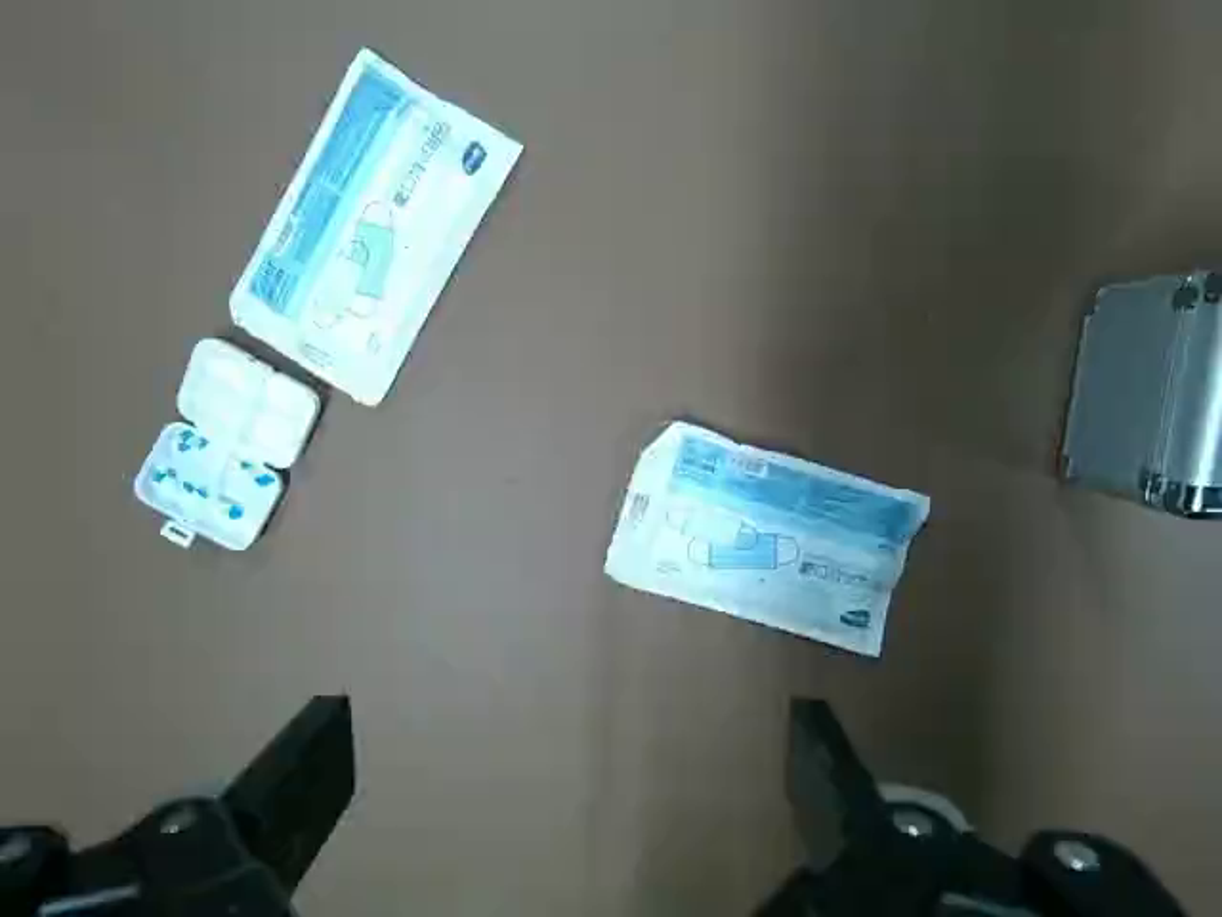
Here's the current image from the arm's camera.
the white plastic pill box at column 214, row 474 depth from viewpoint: 62.8 centimetres.
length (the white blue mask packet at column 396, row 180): 24.1 centimetres.
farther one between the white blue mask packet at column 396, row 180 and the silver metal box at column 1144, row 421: The white blue mask packet.
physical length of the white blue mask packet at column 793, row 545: 23.9 centimetres.
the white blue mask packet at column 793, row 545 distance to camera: 61.3 centimetres.
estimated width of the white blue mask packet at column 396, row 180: 14.8 centimetres.
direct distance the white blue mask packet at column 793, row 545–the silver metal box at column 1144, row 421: 26.0 centimetres.
